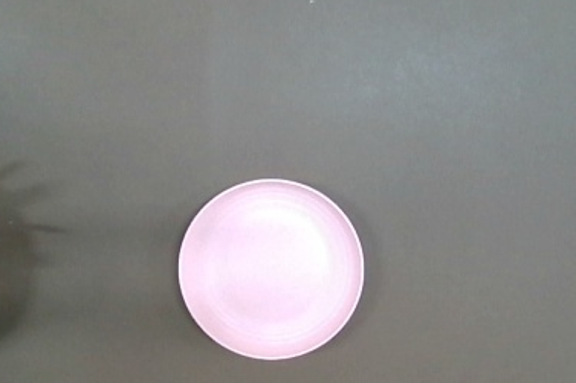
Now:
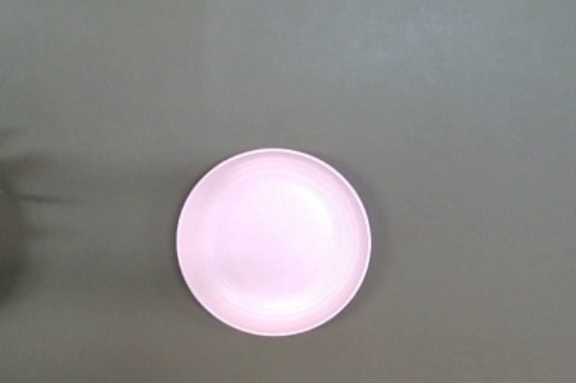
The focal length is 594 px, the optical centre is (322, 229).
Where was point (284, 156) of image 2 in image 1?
[281, 186]
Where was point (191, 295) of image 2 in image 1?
[192, 320]
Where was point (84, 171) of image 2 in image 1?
[91, 202]
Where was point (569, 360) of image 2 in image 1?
[559, 382]
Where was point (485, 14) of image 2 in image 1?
[467, 53]
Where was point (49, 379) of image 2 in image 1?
out of view
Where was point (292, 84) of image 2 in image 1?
[288, 119]
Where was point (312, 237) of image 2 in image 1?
[308, 263]
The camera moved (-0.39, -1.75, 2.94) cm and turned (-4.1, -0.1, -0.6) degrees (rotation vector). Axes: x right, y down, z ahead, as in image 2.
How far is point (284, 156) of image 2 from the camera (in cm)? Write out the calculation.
In image 1: (281, 186)
Lens distortion: small
Without the rotation = (281, 186) rotated by (4.1, 0.1, 0.6) degrees = (282, 143)
Disparity in y = 143 - 156 = -13 px
Pixels from centre = 143 - 229 = -86 px
Depth = (focal length * move down - pixels from centre * move ahead) / disparity = (594 * (-1.75) - (-86) * 2.94) / (-13) = (-1039.5 - (-252.84)) / (-13) = -786.66 / (-13) = 60.5 cm
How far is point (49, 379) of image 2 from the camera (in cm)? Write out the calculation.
In image 1: out of view, so can't triangulate
Depth ~ 65.3 cm
